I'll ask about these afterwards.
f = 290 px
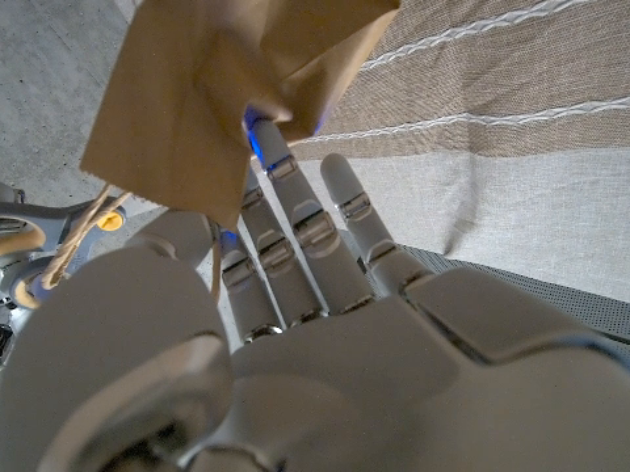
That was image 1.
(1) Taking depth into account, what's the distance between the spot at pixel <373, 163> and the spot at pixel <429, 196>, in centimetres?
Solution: 11.9 cm
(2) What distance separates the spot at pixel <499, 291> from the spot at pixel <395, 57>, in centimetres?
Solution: 44.2 cm
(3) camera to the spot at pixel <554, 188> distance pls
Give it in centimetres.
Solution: 45.1 cm
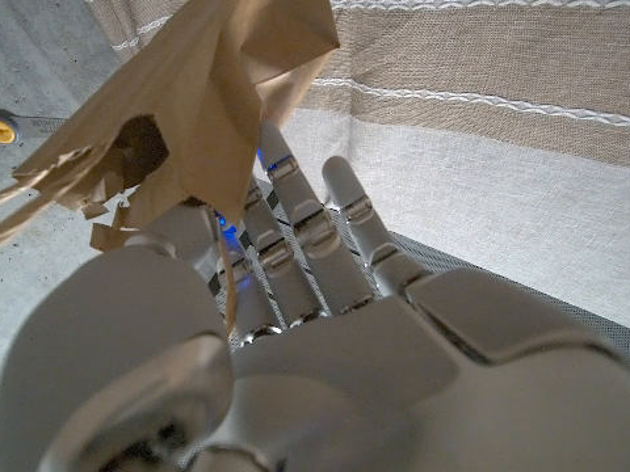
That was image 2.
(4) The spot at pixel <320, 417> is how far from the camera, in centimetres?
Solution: 5.4 cm
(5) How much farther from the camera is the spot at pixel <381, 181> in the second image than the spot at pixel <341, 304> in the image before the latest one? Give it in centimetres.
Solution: 53.3 cm
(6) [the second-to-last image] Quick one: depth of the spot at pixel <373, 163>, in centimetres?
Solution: 60.8 cm
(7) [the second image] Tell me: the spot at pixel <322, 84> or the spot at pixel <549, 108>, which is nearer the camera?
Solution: the spot at pixel <549, 108>
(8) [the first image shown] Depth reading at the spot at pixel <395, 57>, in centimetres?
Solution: 43.6 cm
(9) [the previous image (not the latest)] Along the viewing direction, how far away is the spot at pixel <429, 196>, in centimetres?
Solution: 59.1 cm
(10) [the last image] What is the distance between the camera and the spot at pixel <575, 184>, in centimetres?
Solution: 46.7 cm
